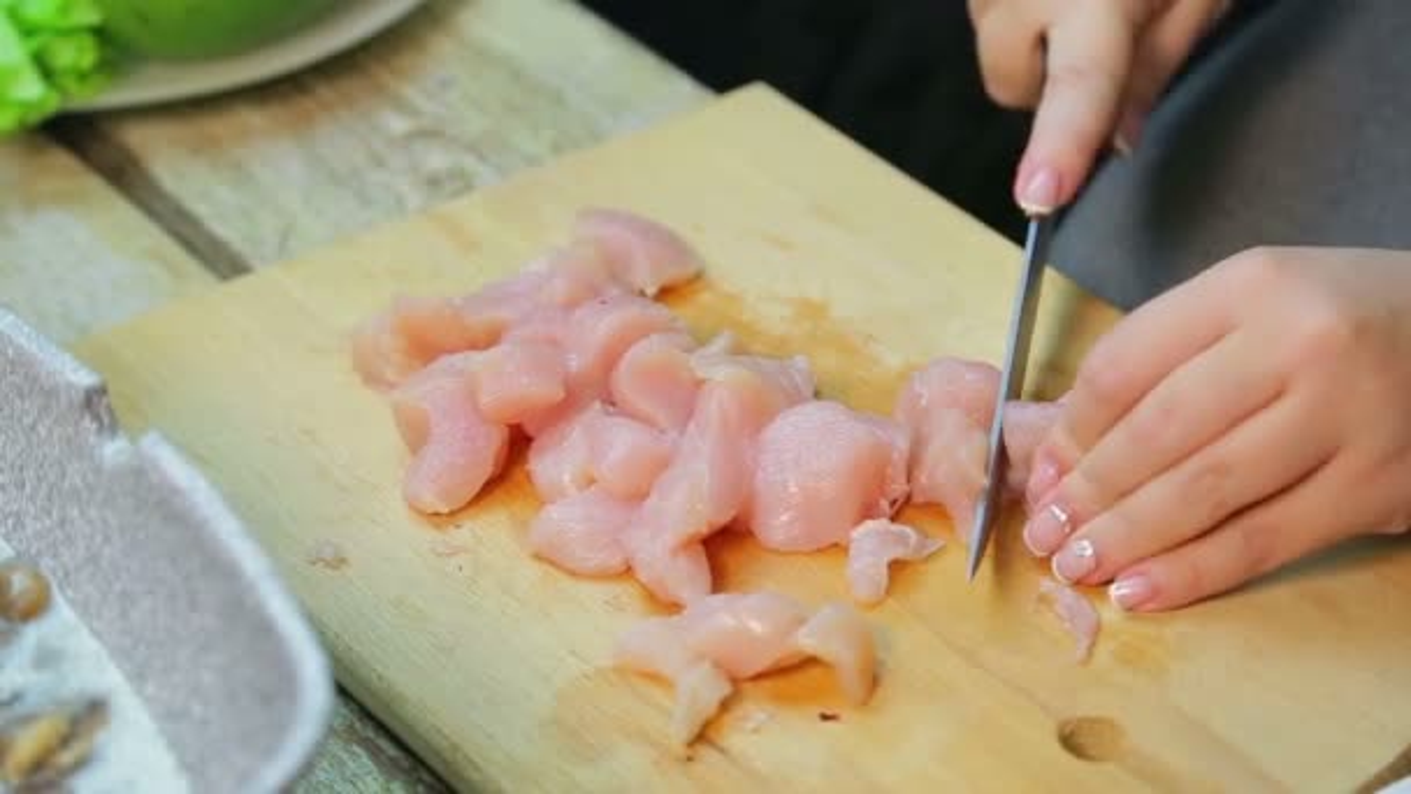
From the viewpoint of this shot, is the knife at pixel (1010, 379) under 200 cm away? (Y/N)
Y
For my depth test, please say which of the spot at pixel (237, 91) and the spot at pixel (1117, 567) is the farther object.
the spot at pixel (237, 91)
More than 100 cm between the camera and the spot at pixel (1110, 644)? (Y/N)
N
